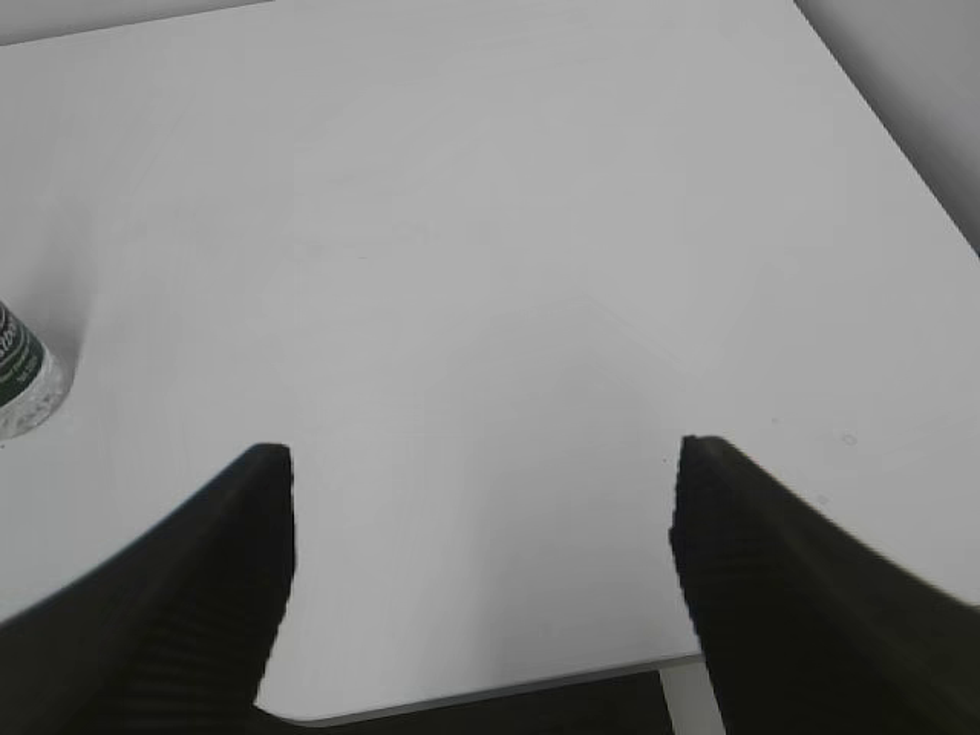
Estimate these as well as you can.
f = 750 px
(1) Give me the side offset to the bottle at (32, 371), measured from the fingertips.
A: 232 millimetres to the left B: 232 millimetres to the right
Solution: A: 232 millimetres to the left
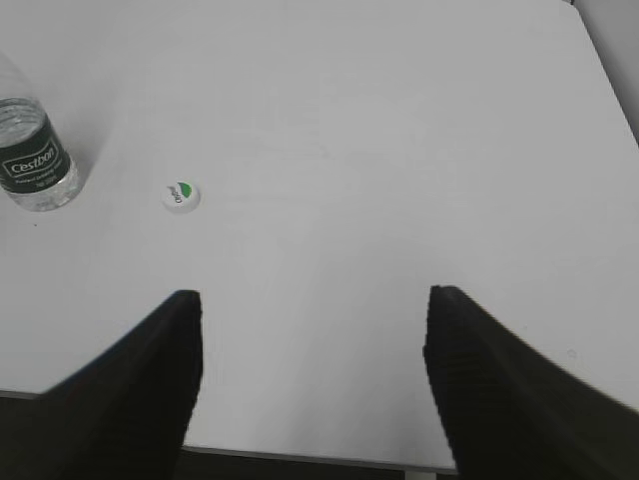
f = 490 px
(2) Give me the side offset to the bottle at (38, 172), measured from the fingertips.
A: 212 millimetres to the right B: 212 millimetres to the left
Solution: B: 212 millimetres to the left
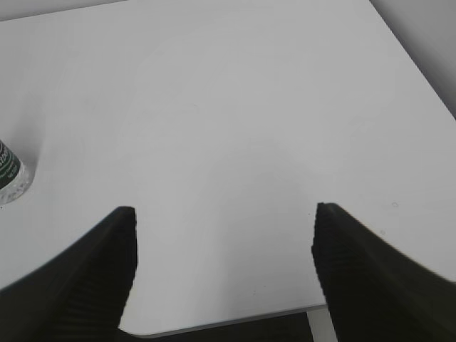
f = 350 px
(3) Give me the side offset to the bottle at (15, 174), measured from the fingertips.
A: 231 millimetres to the left B: 231 millimetres to the right
Solution: A: 231 millimetres to the left
